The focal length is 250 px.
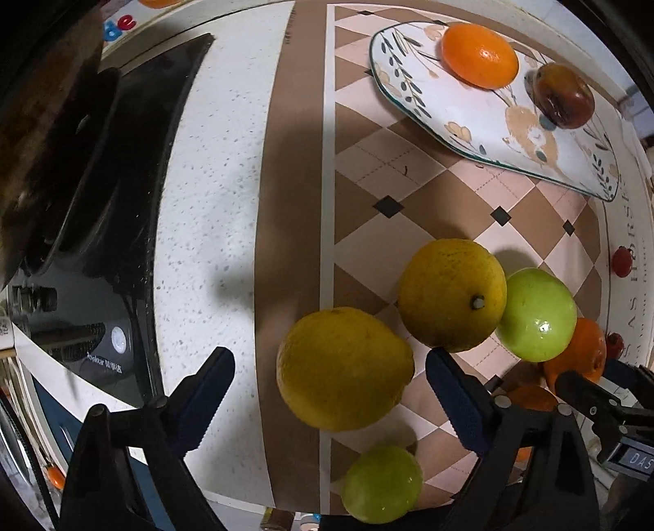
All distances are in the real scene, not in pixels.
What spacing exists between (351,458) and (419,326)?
11.9cm

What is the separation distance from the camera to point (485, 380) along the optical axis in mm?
142

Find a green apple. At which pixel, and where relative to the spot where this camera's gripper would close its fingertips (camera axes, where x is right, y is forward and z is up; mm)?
(536, 313), offset (106, -36, 16)

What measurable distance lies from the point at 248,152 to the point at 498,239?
0.185m

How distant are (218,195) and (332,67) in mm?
140

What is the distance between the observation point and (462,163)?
144mm

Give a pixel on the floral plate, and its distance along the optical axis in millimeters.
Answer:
[470, 110], 136 millimeters

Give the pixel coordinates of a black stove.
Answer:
[94, 213]

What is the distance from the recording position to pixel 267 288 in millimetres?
153

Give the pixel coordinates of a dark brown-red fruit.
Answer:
[564,95]

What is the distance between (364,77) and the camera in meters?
0.150

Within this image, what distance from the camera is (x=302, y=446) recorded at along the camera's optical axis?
15.1cm

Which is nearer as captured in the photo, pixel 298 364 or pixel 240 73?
pixel 298 364

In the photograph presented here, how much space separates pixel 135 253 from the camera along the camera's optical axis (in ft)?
0.520

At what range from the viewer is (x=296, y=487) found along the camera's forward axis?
0.151 meters

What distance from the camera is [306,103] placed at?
153 mm

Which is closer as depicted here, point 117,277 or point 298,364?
point 298,364

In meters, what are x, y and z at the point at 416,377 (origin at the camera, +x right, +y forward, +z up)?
(0.057, 0.146, -0.065)

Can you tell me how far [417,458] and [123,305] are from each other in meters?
0.267

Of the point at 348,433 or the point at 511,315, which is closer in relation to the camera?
the point at 511,315

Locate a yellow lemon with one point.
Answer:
[343, 368]

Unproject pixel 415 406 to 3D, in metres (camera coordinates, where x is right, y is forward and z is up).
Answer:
(0.058, 0.146, -0.086)

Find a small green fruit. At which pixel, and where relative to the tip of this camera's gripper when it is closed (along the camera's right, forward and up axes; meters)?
(382, 484), offset (0.031, -0.025, -0.084)
